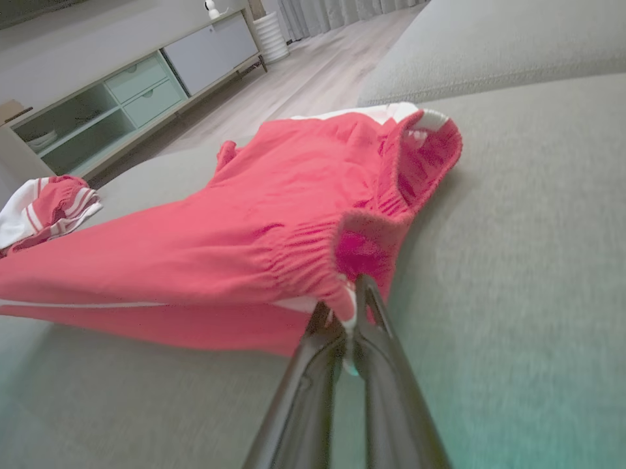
Along the camera's viewing axis, the low cabinet at pixel (125, 104) is two thousand thirty-five millimetres out.
The depth gap between pixel (34, 260) and the farther pixel (319, 71) is two thousand ninety-four millimetres.
Of pixel (52, 103) and pixel (201, 54), the camera is farther from pixel (201, 54).
The distance from the camera to pixel (437, 307) is one hundred forty-three millimetres.
